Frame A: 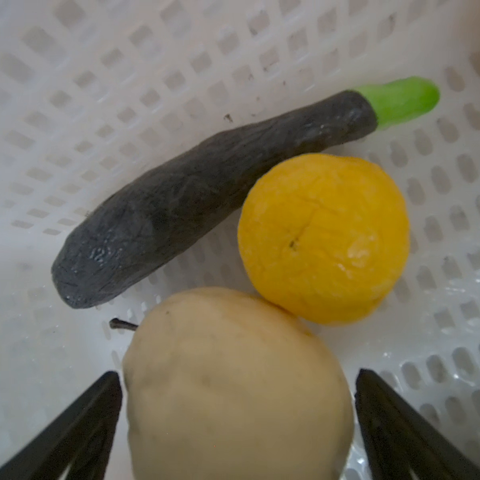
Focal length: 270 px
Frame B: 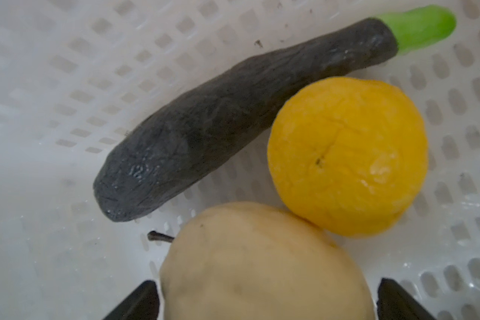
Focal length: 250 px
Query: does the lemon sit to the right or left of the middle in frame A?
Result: right
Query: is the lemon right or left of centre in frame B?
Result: right
